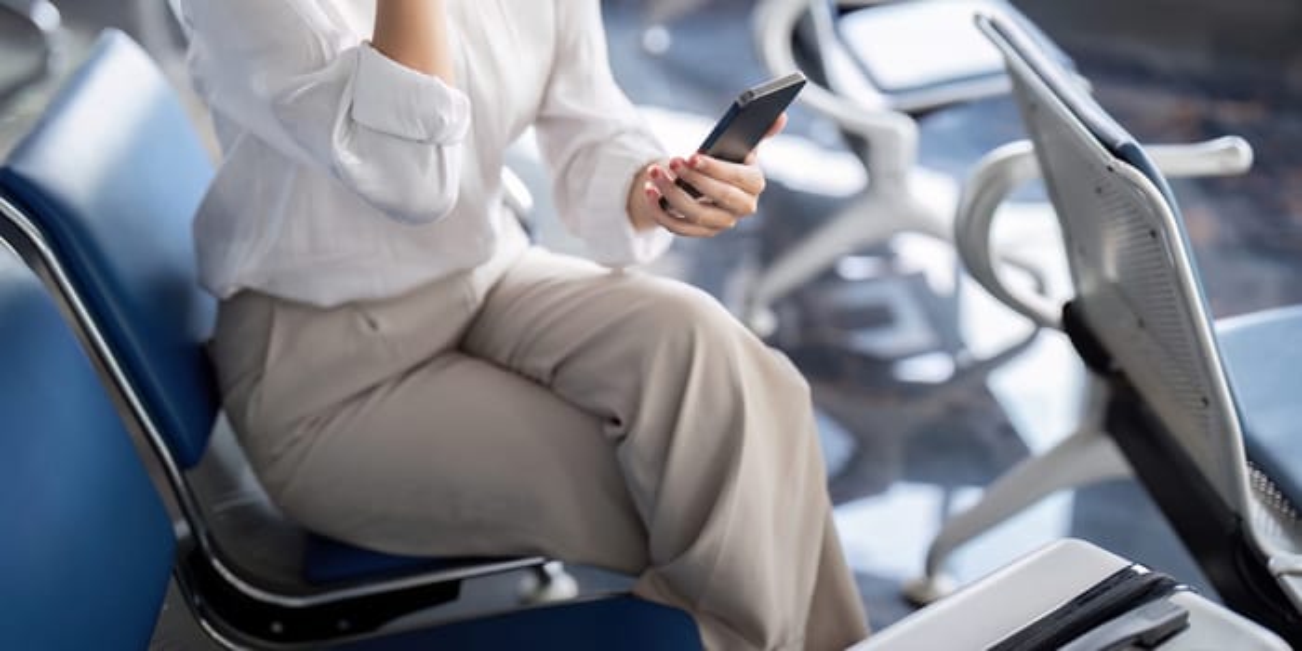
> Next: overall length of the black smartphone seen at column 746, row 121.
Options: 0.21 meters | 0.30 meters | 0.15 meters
0.15 meters
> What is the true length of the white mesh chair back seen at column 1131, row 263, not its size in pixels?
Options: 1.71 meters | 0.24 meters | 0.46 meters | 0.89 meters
0.46 meters
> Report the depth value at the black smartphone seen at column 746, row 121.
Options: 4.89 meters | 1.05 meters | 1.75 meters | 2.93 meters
1.75 meters
